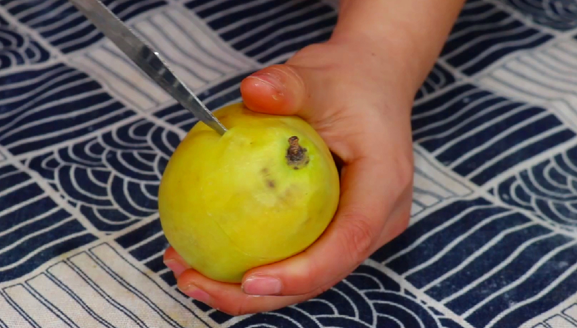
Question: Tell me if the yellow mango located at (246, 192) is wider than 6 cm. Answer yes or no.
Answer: Yes

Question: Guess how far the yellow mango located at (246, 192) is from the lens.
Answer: 17.5 in

